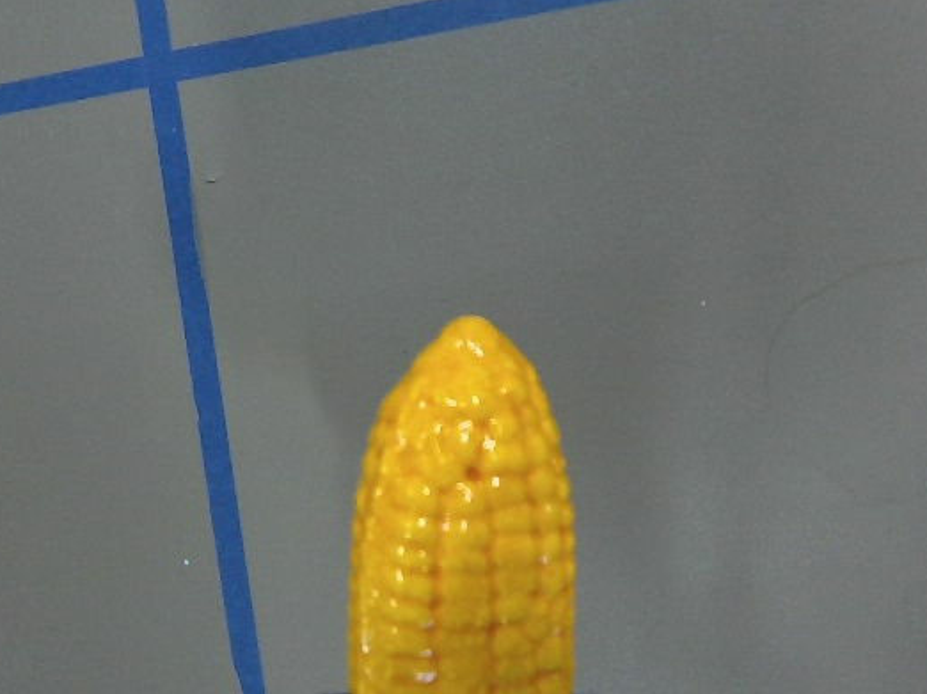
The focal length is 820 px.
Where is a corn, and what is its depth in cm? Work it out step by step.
Location: (462, 579)
Opposite edges: (356, 519), (572, 519)
Apparent size = 572 − 356 = 216 px
Actual size ≈ 3.8 cm
Depth = focal length × actual size ÷ apparent size = 820 × 3.8 ÷ 216 = 14.4 cm
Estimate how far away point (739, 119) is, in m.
0.240
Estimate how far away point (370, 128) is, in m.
0.257
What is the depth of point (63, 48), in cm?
27.0
